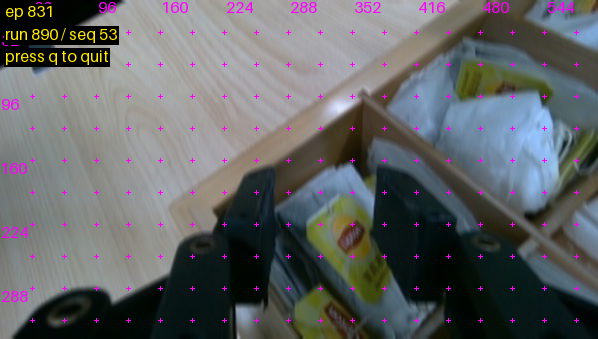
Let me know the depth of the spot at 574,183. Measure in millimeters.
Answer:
95
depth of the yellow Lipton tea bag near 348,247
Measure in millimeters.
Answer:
94
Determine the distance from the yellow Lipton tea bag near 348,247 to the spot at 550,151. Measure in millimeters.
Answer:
72
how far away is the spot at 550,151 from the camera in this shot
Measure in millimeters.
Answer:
98
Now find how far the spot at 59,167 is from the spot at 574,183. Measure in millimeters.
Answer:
284
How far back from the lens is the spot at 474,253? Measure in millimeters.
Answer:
60
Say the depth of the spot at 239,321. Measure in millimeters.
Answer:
73
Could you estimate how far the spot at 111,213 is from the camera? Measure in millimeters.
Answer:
193
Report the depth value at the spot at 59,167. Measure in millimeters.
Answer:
217
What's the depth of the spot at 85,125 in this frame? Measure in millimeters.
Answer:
234
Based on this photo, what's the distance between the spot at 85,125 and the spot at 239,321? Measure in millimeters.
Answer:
230
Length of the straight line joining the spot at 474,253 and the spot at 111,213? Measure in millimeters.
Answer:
202
